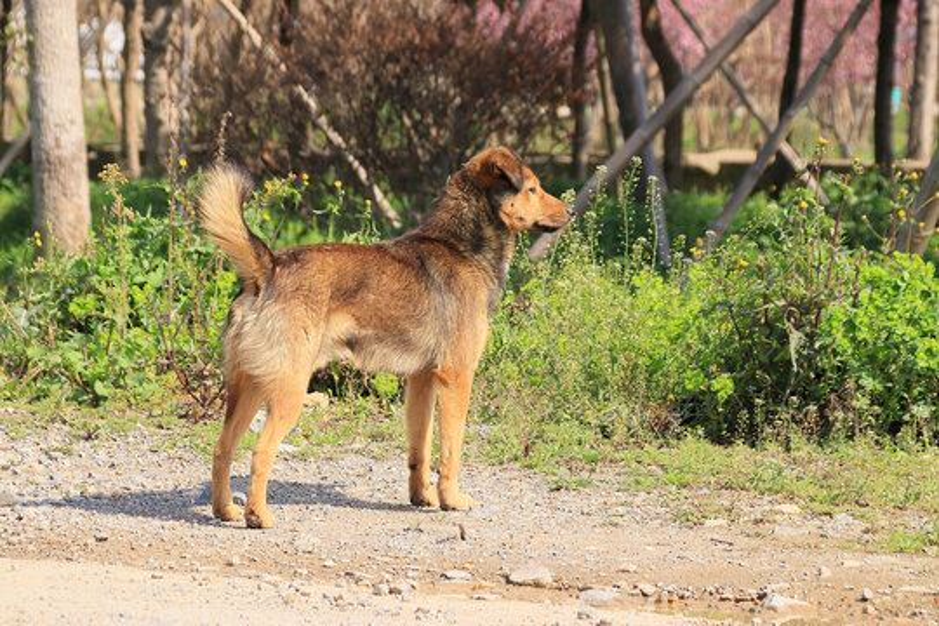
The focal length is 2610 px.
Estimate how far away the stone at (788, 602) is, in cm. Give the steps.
Endpoints: (767, 595), (807, 606)
Physical size ~ 14.3 cm
Apparent size = sqrt((807 - 767)**2 + (606 - 595)**2) = 41 px
Distance = focal length * physical size / apparent size = 2610 * 14.3 / 41 = 910.3 cm
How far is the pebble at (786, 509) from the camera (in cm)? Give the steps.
Endpoints: (771, 509), (801, 509)
Physical size ~ 13.5 cm
Apparent size = 801 - 771 = 30 px
Distance = focal length * physical size / apparent size = 2610 * 13.5 / 30 = 1174.5 cm
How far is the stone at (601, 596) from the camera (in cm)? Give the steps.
Endpoints: (578, 595), (618, 596)
Physical size ~ 14.1 cm
Apparent size = sqrt((618 - 578)**2 + (596 - 595)**2) = 40 px
Distance = focal length * physical size / apparent size = 2610 * 14.1 / 40 = 920.0 cm
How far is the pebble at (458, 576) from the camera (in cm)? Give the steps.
Endpoints: (442, 575), (471, 576)
Physical size ~ 11.0 cm
Apparent size = sqrt((471 - 442)**2 + (576 - 575)**2) = 29 px
Distance = focal length * physical size / apparent size = 2610 * 11.0 / 29 = 990.0 cm
